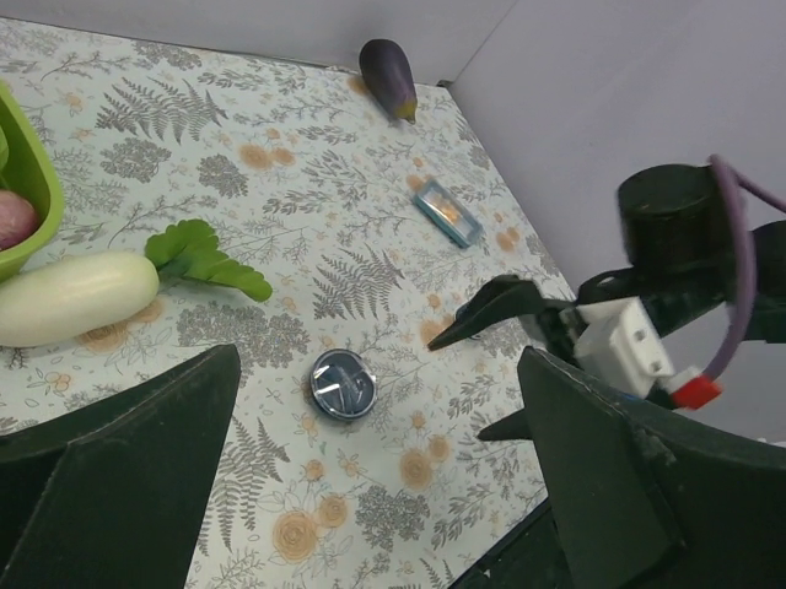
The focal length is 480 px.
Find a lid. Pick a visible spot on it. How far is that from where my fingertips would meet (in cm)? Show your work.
Where the fingertips would meet: pixel (378, 357), depth: about 14.9 cm
Lid: pixel (342, 381), depth: about 48.8 cm
Forward = object depth - fingertip depth = 48.8 - 14.9 = 33.9 cm
Right of the fingertips: about -4.0 cm
Down from the fingertips: about 6.5 cm
Total distance = sqrt(forward^2 + right^2 + down^2) = sqrt(33.9^2 + (-4.0)^2 + 6.5^2) = 34.7 cm
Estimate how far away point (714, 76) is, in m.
0.688
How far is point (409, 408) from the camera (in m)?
0.536
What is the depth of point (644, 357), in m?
0.259
